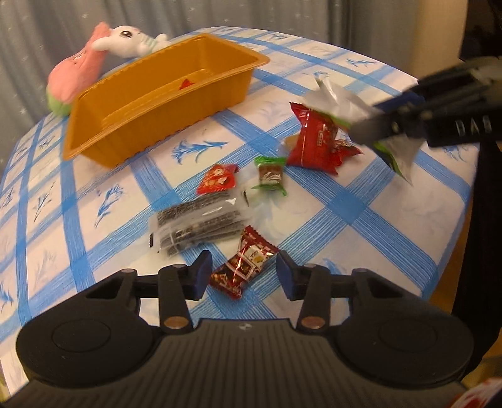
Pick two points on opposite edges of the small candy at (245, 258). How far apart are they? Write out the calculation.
Physical size ≈ 4.8 cm
Opposite edges: (220, 290), (263, 237)
Apparent size = √((263 − 220)² + (290 − 237)²) = 68 px
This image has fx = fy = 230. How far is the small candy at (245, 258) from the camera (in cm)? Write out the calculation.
Distance = focal length × physical size / apparent size = 230 × 4.8 / 68 = 16.2 cm
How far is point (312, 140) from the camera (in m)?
0.191
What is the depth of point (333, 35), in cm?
106.9
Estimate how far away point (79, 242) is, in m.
0.206
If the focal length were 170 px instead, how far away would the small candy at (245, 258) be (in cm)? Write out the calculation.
Distance = focal length × physical size / apparent size = 170 × 4.8 / 68 = 12.0 cm
